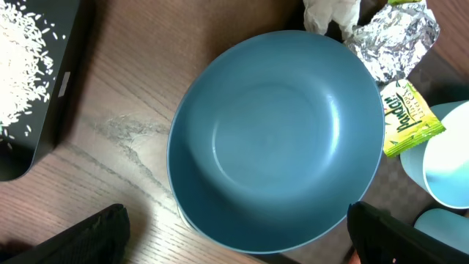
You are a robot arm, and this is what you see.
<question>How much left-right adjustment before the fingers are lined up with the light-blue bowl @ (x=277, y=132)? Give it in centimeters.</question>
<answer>right: 4.4cm</answer>
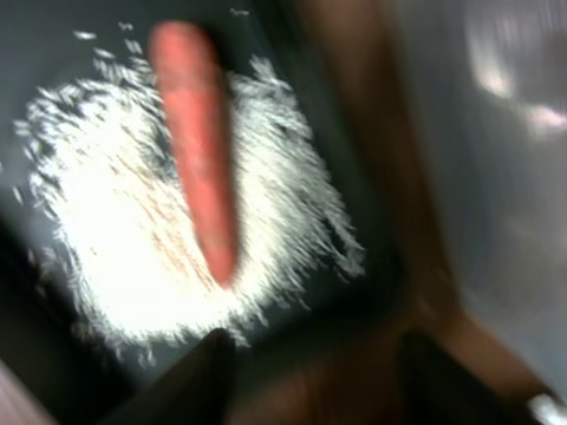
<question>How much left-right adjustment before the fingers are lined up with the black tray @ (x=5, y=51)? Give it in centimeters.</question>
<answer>left: 14.1cm</answer>
